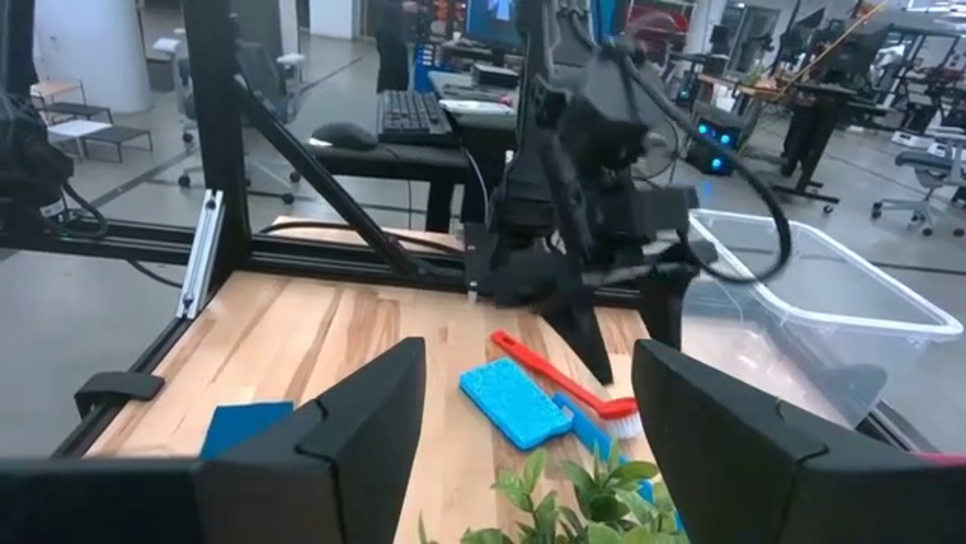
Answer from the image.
Treating the picture as a map oriented with south at the top, which is further south: the plant at 628,520 or the blue brush at 498,386? Answer in JSON. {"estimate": "the blue brush"}
Is the plant at 628,520 inside a full-height crop that spans from the image's left edge to the gripper? Answer in JSON. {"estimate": "no"}
To bring the red brush at 619,414 within the gripper's grasp, should the gripper travel toward the camera image's right side? Answer in JSON. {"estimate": "yes"}
